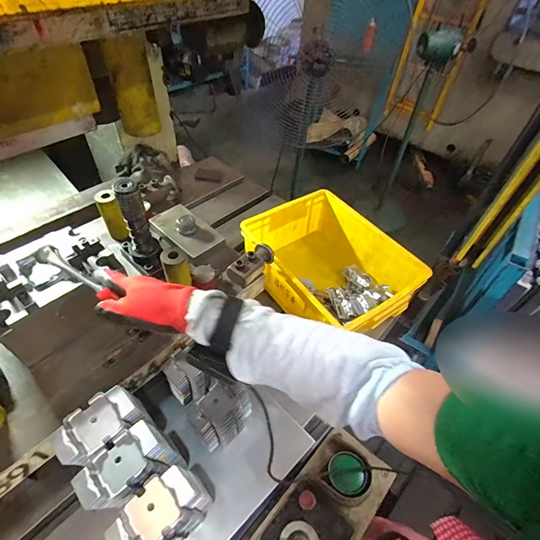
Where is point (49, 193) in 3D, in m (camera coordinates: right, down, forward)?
(-0.731, -0.254, 1.088)

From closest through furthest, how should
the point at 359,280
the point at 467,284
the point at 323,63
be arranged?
the point at 359,280, the point at 467,284, the point at 323,63

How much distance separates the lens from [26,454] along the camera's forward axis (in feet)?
1.37

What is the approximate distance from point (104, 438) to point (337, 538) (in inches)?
18.13

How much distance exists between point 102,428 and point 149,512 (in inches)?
4.35

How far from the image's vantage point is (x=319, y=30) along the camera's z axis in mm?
1631

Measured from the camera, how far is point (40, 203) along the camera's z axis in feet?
3.48

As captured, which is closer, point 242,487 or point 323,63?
point 242,487

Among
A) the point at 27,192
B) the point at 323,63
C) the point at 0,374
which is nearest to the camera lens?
the point at 0,374

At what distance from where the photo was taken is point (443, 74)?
229.2 centimetres

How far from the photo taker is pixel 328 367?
0.34 metres

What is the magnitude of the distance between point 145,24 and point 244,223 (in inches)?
17.94

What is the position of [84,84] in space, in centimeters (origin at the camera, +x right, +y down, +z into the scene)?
(-17.0, -17.0, 30.1)

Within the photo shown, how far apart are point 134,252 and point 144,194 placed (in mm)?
180

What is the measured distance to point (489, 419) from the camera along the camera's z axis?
100.1 cm

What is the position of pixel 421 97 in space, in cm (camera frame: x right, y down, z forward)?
(112.8, -128.3, 244.0)

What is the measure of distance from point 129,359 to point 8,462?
0.588 feet

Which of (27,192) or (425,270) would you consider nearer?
(425,270)

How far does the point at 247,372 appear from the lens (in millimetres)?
371

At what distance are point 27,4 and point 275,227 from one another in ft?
2.24

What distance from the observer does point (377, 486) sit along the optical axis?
0.62 meters

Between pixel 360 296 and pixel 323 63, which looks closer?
pixel 360 296

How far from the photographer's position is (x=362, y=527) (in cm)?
58.5
